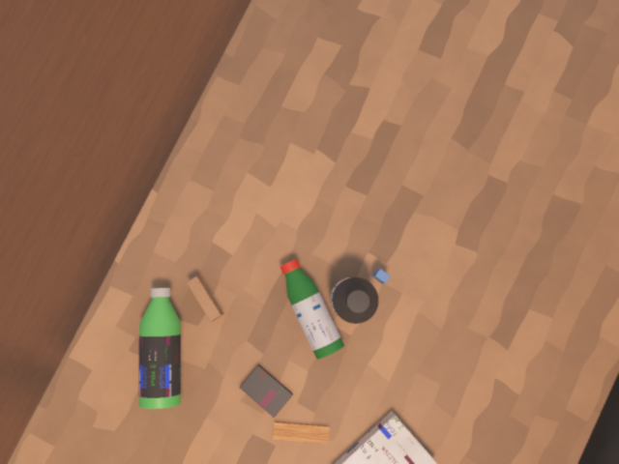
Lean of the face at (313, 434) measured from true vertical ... 90 degrees
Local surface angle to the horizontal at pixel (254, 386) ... 0 degrees
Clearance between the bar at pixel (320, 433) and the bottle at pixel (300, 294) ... 4.1 in
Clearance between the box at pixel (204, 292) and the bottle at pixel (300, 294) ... 4.1 in
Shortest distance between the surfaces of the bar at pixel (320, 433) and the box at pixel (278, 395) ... 0.3 in
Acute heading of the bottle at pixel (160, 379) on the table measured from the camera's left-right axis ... 89 degrees
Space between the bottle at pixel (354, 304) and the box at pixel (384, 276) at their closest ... 0.6 in
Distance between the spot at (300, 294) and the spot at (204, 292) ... 5.8 in
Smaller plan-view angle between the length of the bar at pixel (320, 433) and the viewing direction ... 85 degrees
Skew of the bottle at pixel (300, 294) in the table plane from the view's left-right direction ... 65 degrees
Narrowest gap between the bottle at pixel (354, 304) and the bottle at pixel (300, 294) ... 0.3 in
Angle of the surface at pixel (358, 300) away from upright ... 90 degrees
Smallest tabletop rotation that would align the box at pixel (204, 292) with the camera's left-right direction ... 57 degrees
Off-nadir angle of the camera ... 5 degrees
